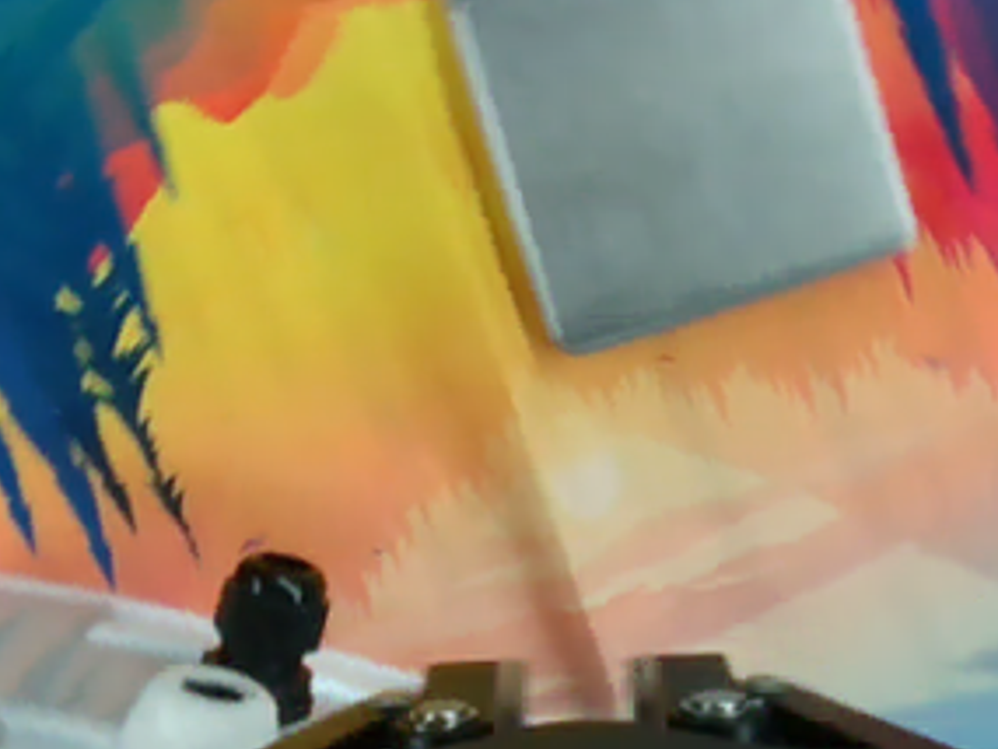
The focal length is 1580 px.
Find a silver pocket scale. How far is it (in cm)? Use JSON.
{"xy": [674, 82], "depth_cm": 44.2}
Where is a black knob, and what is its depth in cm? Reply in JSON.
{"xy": [274, 610], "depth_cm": 37.2}
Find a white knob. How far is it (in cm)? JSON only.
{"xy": [194, 715], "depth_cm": 28.3}
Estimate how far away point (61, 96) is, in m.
0.45
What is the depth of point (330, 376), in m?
0.46
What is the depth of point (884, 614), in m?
0.47
